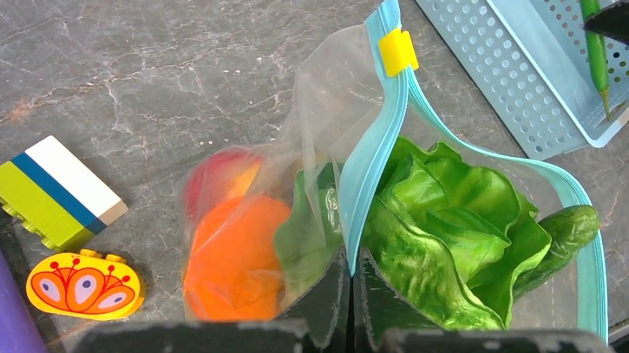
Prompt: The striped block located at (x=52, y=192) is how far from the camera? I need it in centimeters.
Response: 24.9 centimeters

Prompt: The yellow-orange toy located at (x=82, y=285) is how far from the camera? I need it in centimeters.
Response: 24.3 centimeters

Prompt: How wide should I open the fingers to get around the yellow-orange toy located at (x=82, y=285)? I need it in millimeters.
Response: 43 millimeters

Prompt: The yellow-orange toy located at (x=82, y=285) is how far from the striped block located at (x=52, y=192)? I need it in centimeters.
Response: 6.6 centimeters

